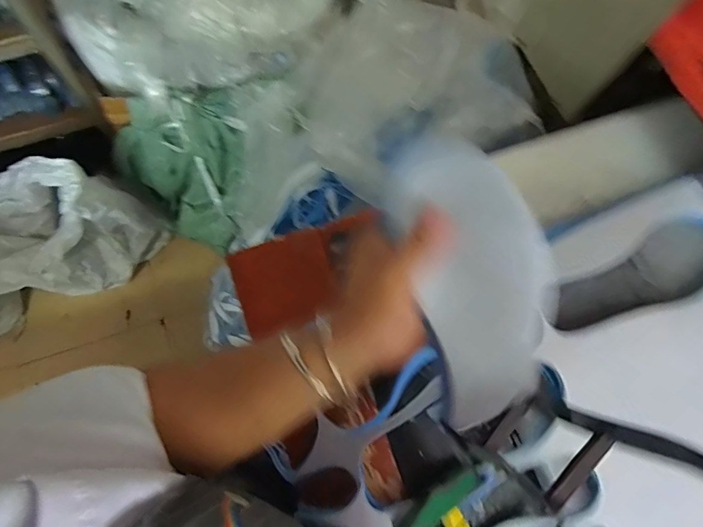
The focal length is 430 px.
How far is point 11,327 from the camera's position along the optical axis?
1232 millimetres

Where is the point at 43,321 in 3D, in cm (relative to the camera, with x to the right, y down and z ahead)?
(-98.5, 18.5, 128.2)

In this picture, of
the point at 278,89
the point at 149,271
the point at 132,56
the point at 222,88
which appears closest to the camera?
the point at 278,89

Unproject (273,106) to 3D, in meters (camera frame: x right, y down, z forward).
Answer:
(-0.139, -0.274, 0.739)

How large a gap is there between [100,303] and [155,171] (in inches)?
20.59

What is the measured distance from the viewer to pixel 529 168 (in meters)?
0.538

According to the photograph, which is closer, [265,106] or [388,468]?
[388,468]

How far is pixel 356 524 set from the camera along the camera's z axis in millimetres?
387

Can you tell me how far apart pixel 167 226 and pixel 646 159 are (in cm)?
132.2

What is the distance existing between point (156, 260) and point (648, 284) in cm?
135.9

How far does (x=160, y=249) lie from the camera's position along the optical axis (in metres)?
1.437

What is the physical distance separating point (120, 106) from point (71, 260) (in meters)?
0.542

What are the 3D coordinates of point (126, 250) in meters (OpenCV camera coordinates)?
(-0.741, -0.043, 1.345)

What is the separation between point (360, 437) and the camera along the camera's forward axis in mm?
393

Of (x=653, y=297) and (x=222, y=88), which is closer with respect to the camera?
(x=653, y=297)

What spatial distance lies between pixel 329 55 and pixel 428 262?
584 millimetres

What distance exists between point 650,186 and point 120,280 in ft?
4.621

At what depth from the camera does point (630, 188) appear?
0.532 m

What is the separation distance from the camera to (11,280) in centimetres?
106.2

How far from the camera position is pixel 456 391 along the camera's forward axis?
0.318m

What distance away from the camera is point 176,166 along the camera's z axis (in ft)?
3.692

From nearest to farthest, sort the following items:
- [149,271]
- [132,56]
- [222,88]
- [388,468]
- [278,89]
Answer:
[388,468] < [278,89] < [132,56] < [222,88] < [149,271]

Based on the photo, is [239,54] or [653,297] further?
[239,54]
